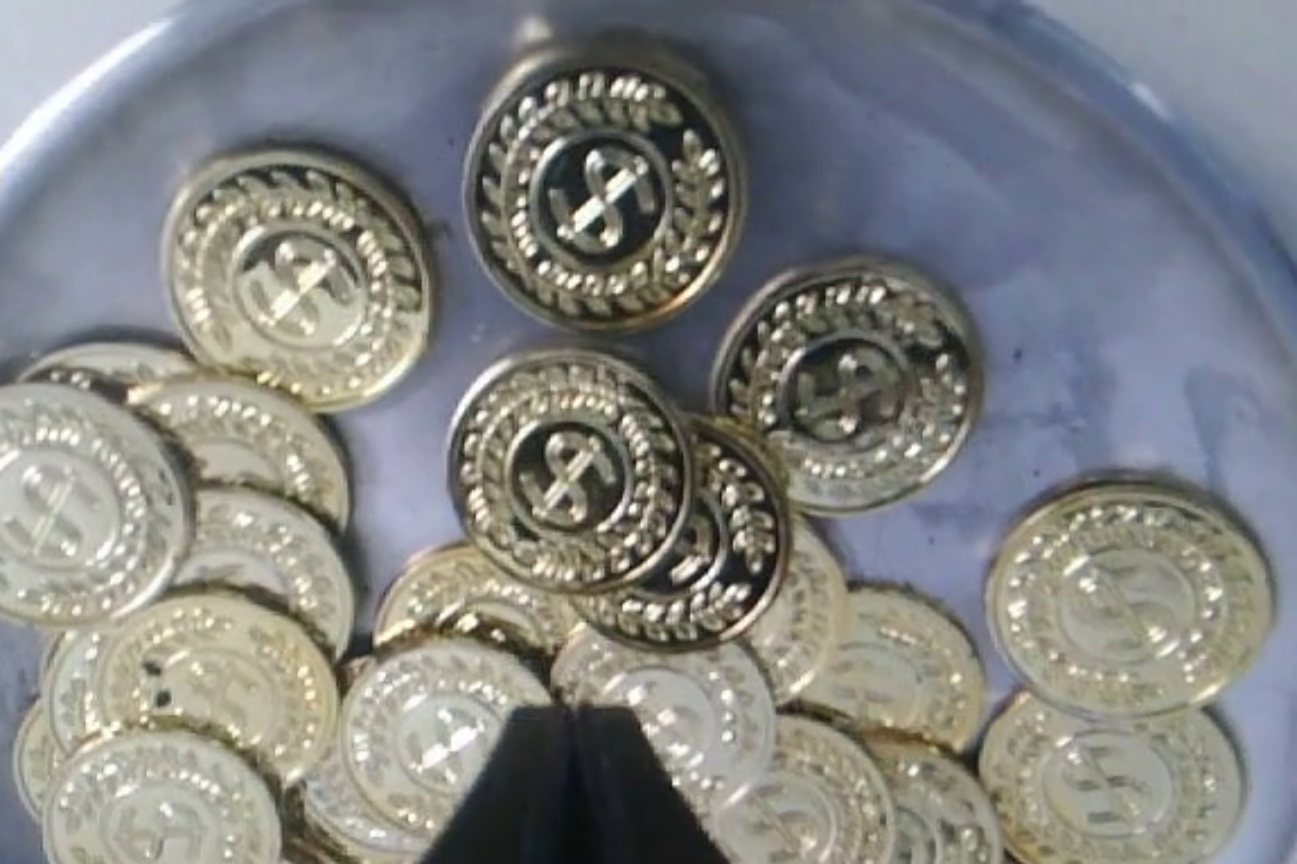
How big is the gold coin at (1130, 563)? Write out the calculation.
Real span ≈ 3.4 cm
Opposite edges: (1130, 481), (1130, 713)
Span in pixels = 713 - 481 = 232 px
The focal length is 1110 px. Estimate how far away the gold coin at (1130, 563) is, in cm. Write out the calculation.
Distance = focal length · real span / span in pixels = 1110 · 3.4 / 232 = 16.3 cm
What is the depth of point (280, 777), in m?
0.167
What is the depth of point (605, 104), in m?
0.133
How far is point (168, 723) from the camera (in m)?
0.163
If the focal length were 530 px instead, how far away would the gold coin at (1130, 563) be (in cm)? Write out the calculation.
Distance = focal length · real span / span in pixels = 530 · 3.4 / 232 = 7.8 cm
